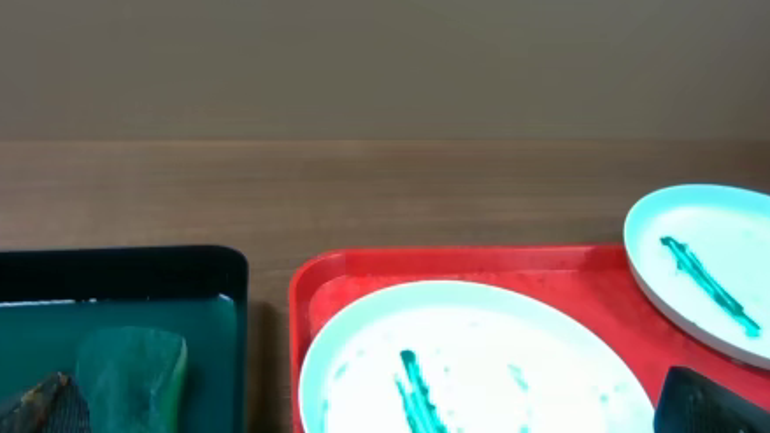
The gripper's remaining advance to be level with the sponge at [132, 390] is 13.1 centimetres.
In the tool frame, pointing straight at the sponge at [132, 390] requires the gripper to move down.
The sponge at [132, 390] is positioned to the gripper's left.
